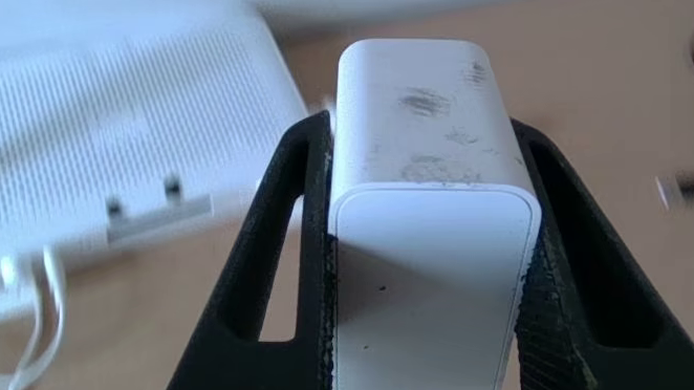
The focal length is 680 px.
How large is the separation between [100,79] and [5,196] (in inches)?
3.33

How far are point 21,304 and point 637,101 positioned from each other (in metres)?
0.427

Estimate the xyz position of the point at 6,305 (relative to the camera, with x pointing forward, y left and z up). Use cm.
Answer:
(36.0, 17.8, -5.8)

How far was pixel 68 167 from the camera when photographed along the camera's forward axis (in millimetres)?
371

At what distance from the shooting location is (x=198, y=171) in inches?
14.89

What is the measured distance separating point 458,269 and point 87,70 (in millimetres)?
346

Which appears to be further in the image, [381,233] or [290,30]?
[290,30]

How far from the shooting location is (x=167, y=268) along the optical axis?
1.257 ft

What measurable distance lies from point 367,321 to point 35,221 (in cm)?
29.8

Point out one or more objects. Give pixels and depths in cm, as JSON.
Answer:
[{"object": "adapter", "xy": [433, 244], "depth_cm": 10.4}]

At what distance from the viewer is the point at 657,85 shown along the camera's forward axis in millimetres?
501

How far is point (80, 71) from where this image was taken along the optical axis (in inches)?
15.56

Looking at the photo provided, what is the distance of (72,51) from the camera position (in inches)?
15.77

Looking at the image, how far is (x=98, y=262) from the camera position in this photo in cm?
37.9

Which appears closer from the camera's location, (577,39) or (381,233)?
(381,233)

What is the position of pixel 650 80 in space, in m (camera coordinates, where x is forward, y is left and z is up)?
(0.503, -0.230, 0.087)

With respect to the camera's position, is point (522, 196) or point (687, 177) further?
point (687, 177)

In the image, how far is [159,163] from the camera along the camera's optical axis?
377mm
